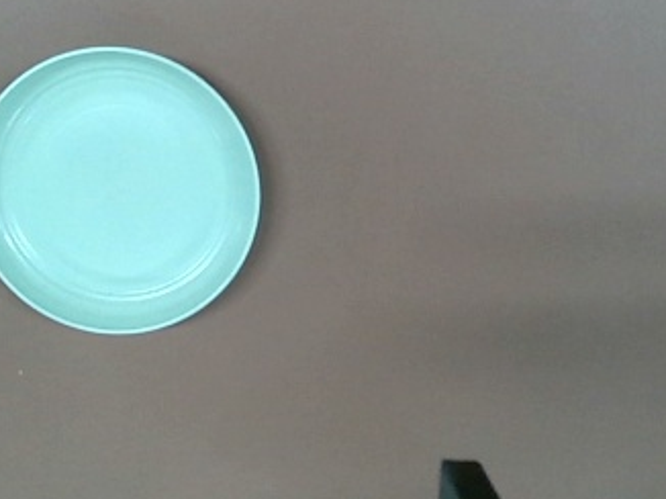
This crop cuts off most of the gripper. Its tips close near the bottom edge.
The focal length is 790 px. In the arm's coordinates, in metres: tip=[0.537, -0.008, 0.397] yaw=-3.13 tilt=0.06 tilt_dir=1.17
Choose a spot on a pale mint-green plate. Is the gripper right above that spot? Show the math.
Pale mint-green plate: pixel (113, 185)
Spot straight below the gripper: (257, 185)
Error right in the picture ≈ -0.101 m
Error up in the picture ≈ -0.002 m
Picture right, in the arm's axes = (cos(yaw), sin(yaw)) = (cos(-3.13), sin(-3.13)) = (-1.000, -0.012)
Picture up, in the arm's axes = (-sin(yaw), cos(yaw)) = (0.012, -1.000)
Move = error right × picture right + error up × picture up = -0.101 × (-1.000, -0.012) + (-0.002) × (0.012, -1.000) = (0.101, 0.003) m
Goal = tip + move = (0.537, -0.008) + (0.101, 0.003) = (0.638, -0.005) m
Distance to move = √(0.101² + 0.003²) = 0.101 m
Lined up (within 0.02 m)? 0.101 ≥ 0.02, so no
